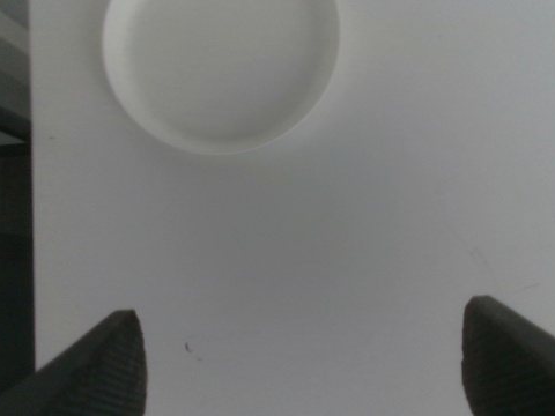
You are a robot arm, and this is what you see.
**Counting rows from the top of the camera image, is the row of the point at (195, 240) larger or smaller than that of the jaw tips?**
The row number is smaller for the point at (195, 240).

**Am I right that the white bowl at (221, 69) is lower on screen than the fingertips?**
No.

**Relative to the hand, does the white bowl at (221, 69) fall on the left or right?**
Pretty sure it's left.

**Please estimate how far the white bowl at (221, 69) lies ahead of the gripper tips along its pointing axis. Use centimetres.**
Around 32.7 centimetres to go.

